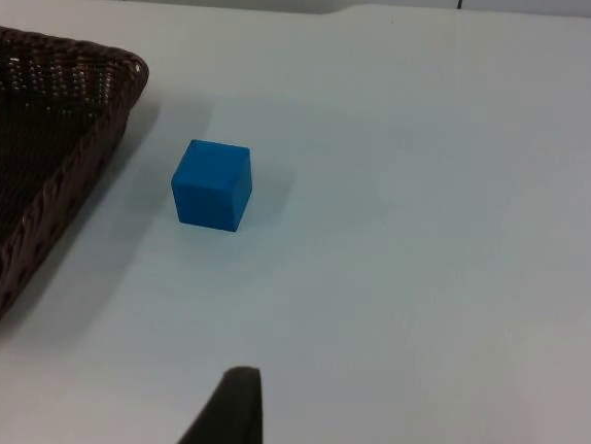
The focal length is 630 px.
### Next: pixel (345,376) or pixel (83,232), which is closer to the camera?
pixel (345,376)

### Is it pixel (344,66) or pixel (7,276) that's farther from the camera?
pixel (344,66)

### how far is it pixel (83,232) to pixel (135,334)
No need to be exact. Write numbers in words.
eleven centimetres

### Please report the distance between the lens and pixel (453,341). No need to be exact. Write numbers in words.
forty-four centimetres

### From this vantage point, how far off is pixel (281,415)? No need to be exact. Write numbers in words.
forty centimetres

